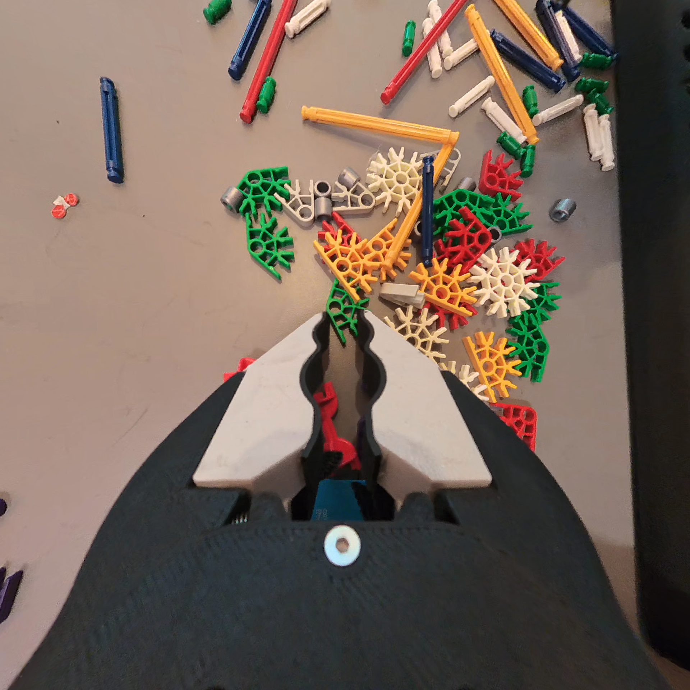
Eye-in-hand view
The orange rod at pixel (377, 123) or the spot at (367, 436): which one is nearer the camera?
the spot at (367, 436)
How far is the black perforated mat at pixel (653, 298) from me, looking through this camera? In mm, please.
approximately 161 mm
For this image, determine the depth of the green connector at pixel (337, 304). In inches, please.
approximately 6.1 in
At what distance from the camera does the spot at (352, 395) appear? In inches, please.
approximately 6.0 in
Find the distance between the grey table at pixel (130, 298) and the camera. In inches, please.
approximately 5.8 in
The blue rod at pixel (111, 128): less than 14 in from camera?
yes
